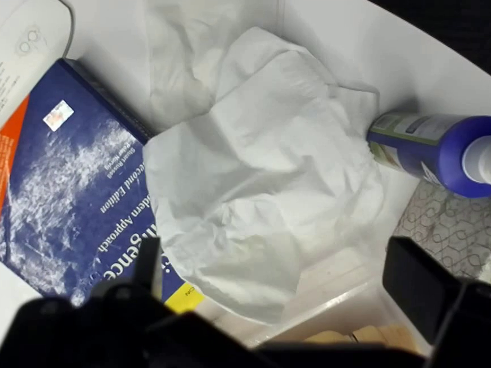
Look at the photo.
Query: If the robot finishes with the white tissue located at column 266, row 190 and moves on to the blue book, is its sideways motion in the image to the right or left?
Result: left
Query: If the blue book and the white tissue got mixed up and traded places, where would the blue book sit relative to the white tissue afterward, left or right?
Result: right
